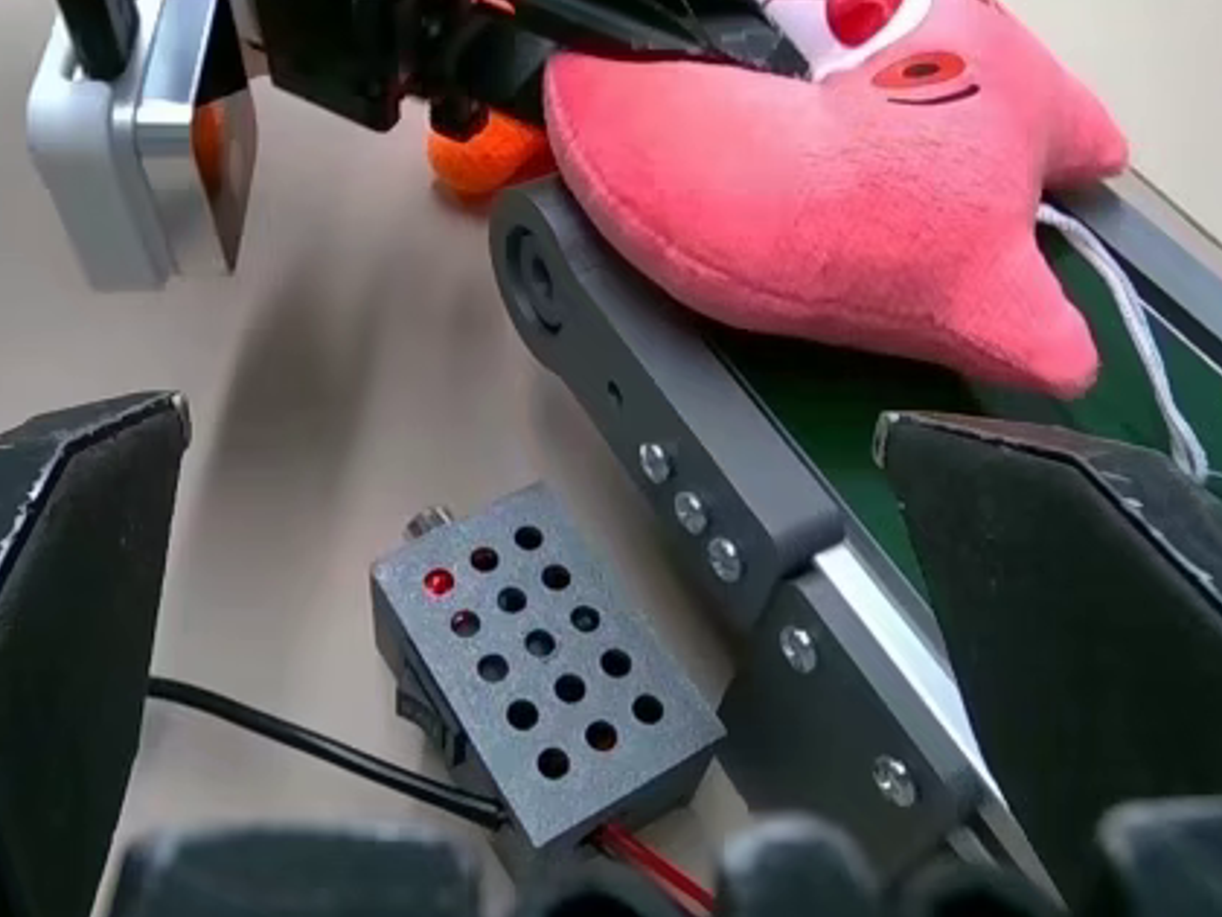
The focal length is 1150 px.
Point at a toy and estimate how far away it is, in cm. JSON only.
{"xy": [845, 126], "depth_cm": 19.0}
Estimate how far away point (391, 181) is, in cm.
32.2
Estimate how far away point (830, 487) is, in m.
0.187
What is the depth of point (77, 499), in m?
0.075
